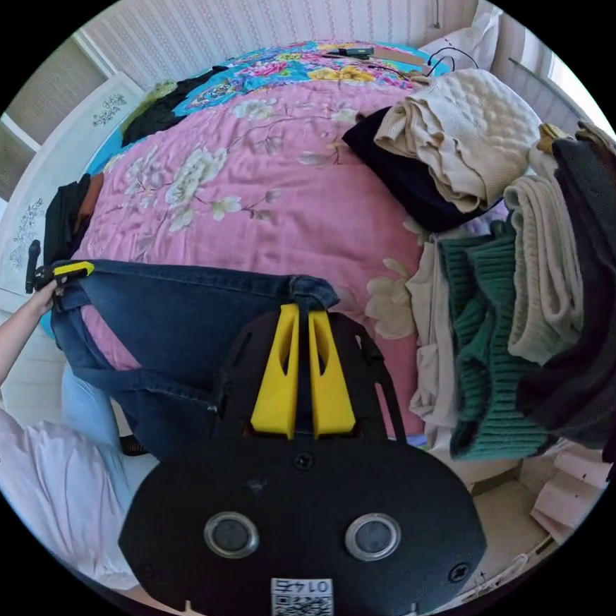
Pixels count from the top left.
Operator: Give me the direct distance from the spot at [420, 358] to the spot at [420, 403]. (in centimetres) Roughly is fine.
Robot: 6
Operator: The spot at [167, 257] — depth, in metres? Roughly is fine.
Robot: 0.33
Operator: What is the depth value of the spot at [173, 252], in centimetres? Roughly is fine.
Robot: 32
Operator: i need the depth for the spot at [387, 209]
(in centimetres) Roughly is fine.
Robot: 28
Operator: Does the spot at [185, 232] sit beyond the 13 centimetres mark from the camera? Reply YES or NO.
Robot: YES
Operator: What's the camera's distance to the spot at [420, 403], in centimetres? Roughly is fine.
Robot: 20
